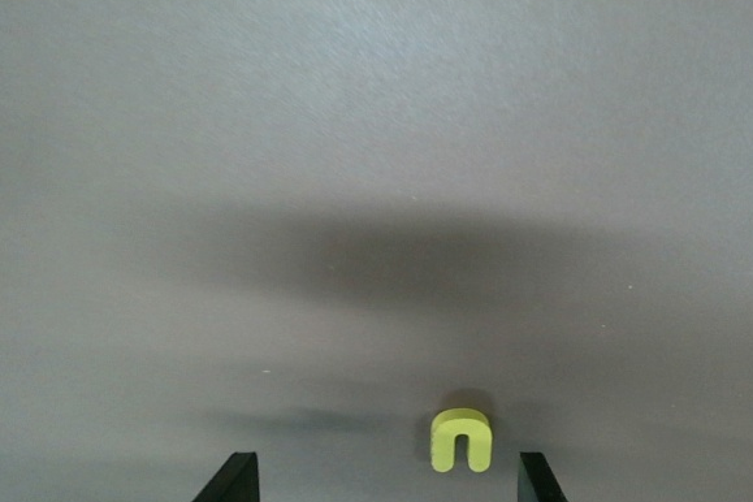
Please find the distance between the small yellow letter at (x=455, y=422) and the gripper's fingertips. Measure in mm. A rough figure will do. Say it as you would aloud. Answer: thirty-eight millimetres
